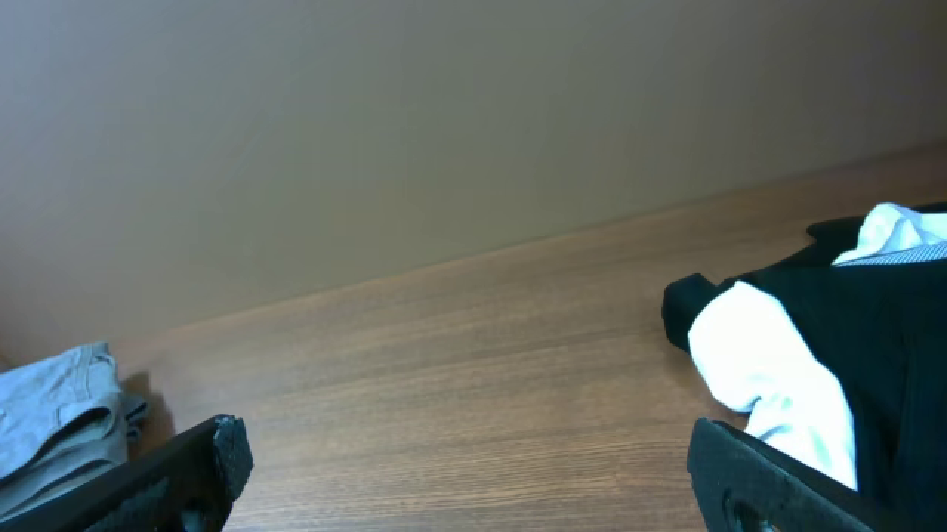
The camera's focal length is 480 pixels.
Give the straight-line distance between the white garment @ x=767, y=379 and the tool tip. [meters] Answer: I estimate 0.251 meters.
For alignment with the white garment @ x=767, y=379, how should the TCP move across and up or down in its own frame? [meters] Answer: It's 0.171 meters to the right and 0.103 meters down.
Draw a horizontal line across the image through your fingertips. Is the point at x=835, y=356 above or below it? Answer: In the image, the point at x=835, y=356 is above the fingertips.
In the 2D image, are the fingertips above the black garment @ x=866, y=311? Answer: No.
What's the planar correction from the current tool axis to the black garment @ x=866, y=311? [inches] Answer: In the gripper's own frame, pointing the fingers straight at the black garment @ x=866, y=311 calls for a shift of 10.1 inches to the right and 3.3 inches down.
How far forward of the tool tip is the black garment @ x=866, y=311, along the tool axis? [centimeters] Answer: About 19.9 centimeters, forward only.
